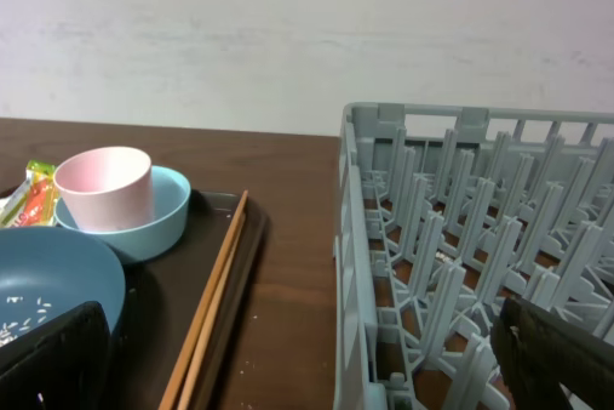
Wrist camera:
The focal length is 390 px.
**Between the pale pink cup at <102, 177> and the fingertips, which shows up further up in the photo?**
the pale pink cup at <102, 177>

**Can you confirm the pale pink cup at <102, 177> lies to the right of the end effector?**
no

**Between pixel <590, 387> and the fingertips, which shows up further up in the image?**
the fingertips

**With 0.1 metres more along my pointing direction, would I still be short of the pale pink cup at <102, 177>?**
yes

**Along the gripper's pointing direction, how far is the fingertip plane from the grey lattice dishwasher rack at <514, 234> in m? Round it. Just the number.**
0.16

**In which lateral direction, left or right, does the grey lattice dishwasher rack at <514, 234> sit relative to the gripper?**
right

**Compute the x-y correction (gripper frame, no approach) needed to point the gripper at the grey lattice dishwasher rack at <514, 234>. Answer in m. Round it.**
right: 0.15, down: 0.07

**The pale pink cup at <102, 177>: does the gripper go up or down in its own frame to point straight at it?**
down

